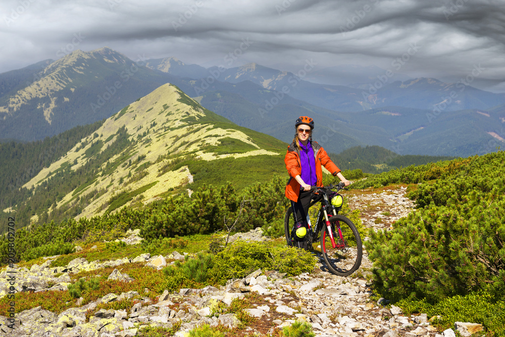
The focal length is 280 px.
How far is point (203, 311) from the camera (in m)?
5.871
